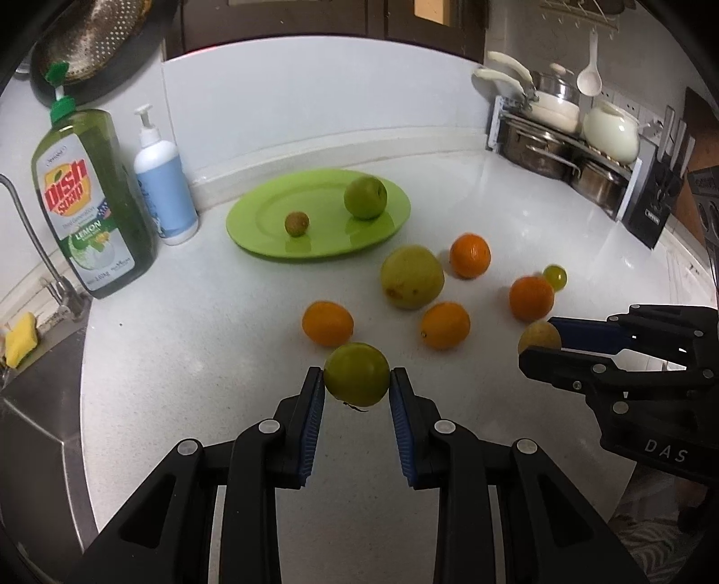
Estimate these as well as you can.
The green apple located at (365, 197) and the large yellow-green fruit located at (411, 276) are 5.2 in apart.
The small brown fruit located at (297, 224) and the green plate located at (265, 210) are 3.4 in apart.
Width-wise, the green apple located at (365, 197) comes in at 1.9 in.
